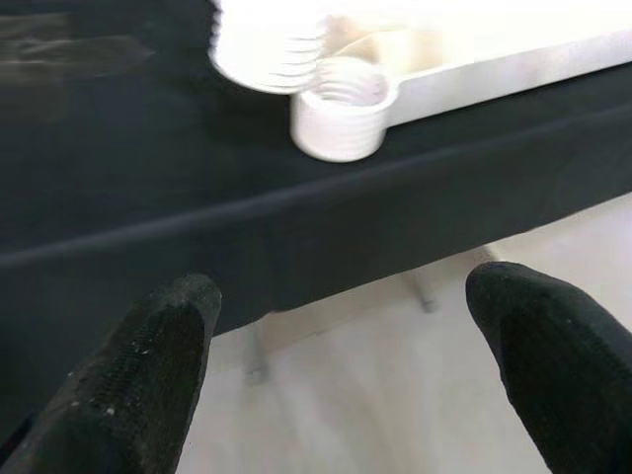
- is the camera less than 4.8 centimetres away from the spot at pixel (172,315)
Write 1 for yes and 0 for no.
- 0
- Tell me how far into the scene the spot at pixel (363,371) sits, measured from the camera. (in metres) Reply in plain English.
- Measured from the camera, the spot at pixel (363,371) is 0.942 metres away.
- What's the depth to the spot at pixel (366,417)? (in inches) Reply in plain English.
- The range from the camera to the spot at pixel (366,417) is 34.4 inches.
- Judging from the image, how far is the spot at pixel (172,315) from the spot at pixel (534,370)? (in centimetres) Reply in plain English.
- In the real scene, the spot at pixel (172,315) and the spot at pixel (534,370) are separated by 6.7 centimetres, point to point.
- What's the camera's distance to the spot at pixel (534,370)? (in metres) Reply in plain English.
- From the viewpoint of this photo, the spot at pixel (534,370) is 0.073 metres away.
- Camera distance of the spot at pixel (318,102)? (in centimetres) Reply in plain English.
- The spot at pixel (318,102) is at a depth of 21.2 centimetres.
